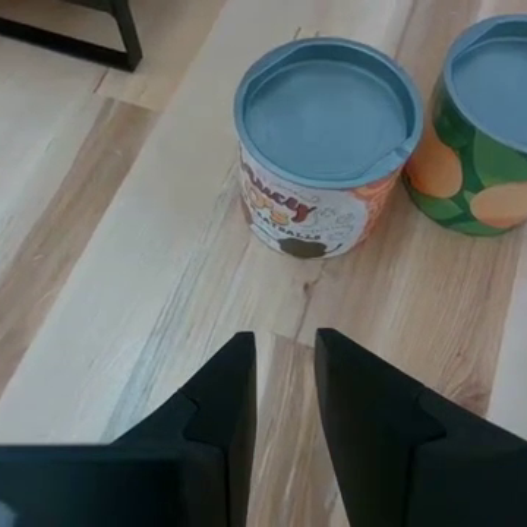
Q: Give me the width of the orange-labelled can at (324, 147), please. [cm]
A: 6.0 cm
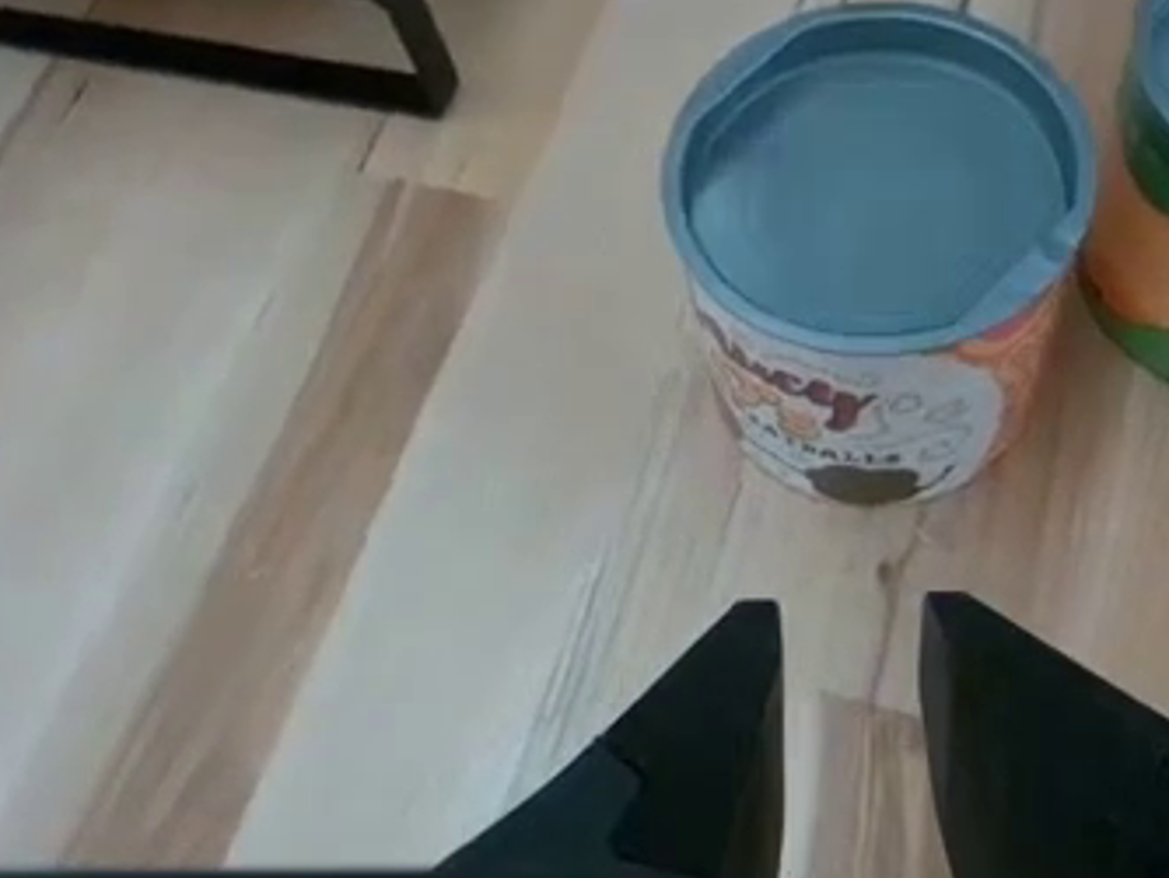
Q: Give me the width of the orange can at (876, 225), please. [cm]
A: 6.2 cm
